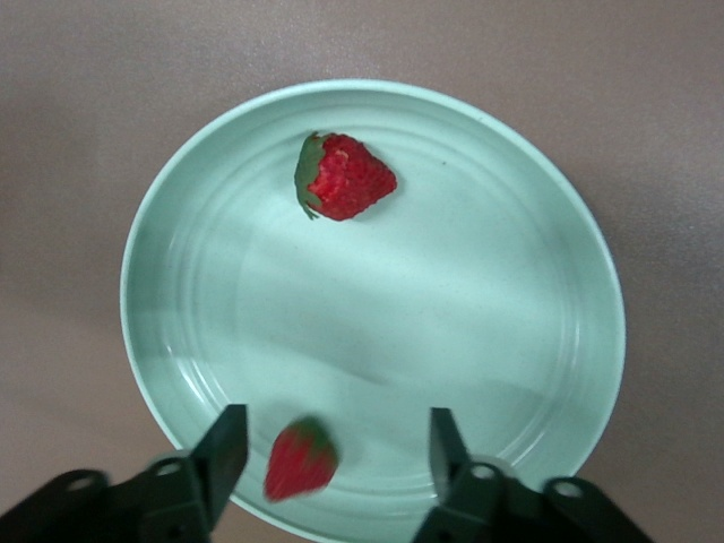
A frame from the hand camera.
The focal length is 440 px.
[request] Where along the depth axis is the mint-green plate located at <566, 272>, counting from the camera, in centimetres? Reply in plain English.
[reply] 16.0 cm from the camera.
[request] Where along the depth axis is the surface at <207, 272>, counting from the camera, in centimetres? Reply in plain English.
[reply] 19.2 cm from the camera.
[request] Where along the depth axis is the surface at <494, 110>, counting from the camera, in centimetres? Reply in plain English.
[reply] 16.2 cm from the camera.
